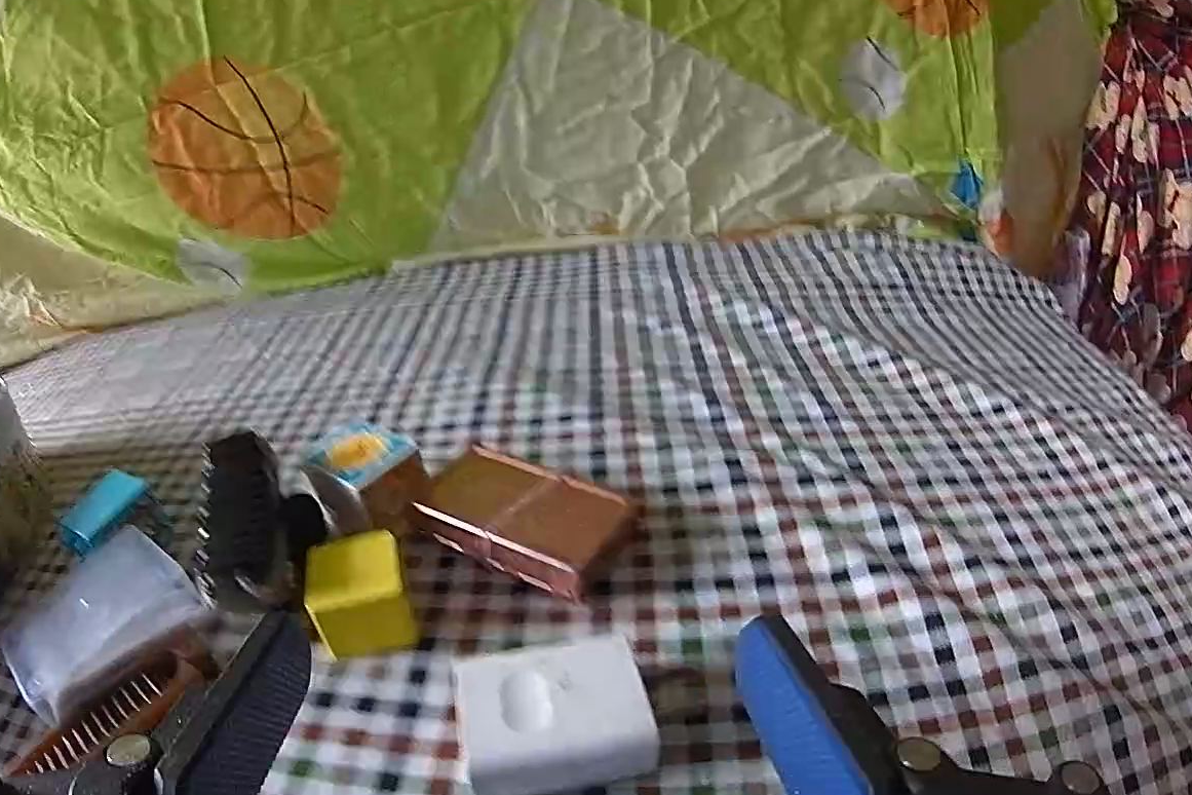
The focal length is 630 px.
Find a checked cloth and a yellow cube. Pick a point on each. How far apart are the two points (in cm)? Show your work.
Checked cloth: at (875, 440), depth ≈ 24.4 cm
Yellow cube: at (356, 602), depth ≈ 17.8 cm
Offset in the image plane ≈ 20.8 cm
Depth offset = 24.4 − 17.8 = 6.6 cm
Total distance = √(offset in the image plane² + depth offset²) = √(20.8² + 6.6²) = 21.8 cm
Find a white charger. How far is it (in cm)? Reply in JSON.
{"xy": [544, 718], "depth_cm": 14.3}
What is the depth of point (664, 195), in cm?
43.9
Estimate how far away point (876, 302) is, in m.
0.351
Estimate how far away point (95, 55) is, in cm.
33.4
